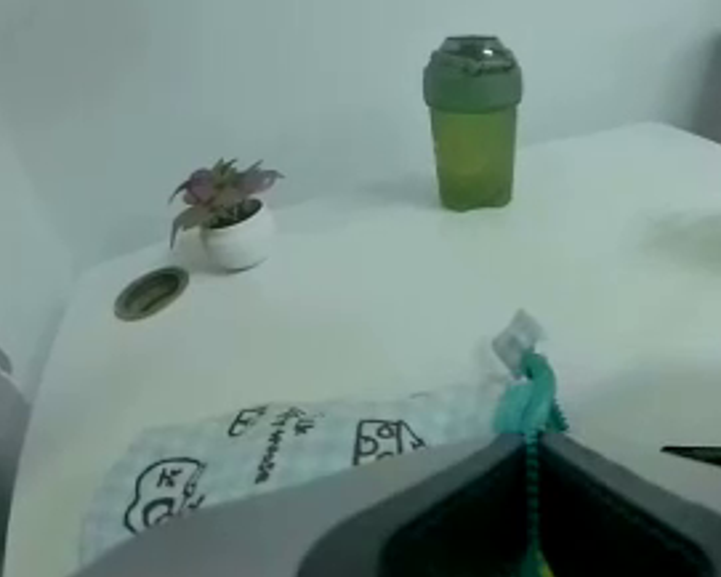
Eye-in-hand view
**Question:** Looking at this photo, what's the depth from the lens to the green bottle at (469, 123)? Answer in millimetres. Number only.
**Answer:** 305

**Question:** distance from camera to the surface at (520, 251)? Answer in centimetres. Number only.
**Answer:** 29.9

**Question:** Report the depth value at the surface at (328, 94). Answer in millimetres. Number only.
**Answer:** 469

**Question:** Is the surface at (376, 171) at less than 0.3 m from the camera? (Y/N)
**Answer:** N

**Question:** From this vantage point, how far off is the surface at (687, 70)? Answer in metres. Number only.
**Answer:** 0.530

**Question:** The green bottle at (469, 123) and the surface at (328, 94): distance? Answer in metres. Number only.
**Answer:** 0.230

